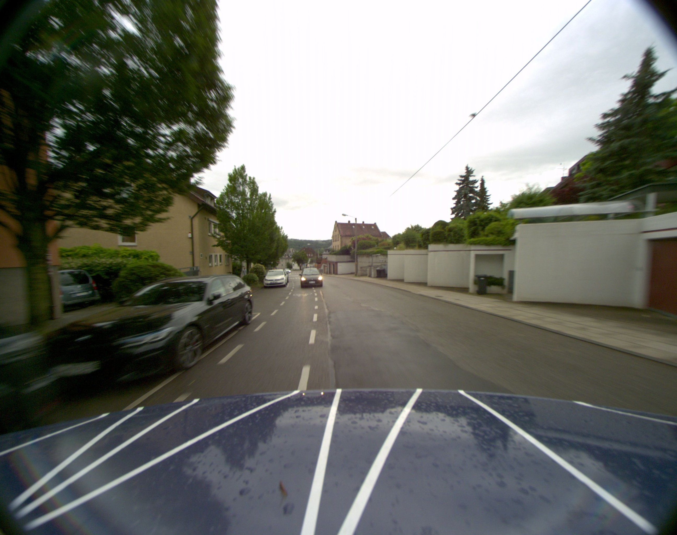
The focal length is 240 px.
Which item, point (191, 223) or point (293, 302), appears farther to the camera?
point (191, 223)

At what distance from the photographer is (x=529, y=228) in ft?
27.8

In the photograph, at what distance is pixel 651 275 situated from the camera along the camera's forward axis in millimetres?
7091

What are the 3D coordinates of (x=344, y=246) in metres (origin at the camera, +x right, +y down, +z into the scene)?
(1.03, -5.32, 54.44)

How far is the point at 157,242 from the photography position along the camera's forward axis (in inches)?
683

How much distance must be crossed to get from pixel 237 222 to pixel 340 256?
27.3m

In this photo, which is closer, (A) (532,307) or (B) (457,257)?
(A) (532,307)

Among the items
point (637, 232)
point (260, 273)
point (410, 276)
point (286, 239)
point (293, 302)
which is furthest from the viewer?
point (286, 239)

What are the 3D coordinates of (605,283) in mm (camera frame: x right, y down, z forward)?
(8574, 419, 7685)

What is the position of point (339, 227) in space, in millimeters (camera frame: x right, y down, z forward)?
(-79, -11577, 65364)

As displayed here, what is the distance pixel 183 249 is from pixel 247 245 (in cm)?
461

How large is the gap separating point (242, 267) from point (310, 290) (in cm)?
1893

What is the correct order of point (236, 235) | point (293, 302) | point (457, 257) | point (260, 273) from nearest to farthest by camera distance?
point (293, 302) → point (457, 257) → point (236, 235) → point (260, 273)

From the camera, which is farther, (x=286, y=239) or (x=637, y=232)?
(x=286, y=239)

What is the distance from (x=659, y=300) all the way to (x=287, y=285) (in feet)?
66.8

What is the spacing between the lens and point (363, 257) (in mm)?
32453

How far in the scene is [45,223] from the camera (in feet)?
14.7

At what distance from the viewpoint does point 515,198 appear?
36.3 ft

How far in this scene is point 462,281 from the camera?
15003 millimetres

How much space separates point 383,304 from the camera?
9.41 m

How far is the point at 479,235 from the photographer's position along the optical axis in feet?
44.5

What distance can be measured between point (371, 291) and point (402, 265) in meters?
10.2

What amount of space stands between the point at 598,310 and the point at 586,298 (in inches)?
22.4
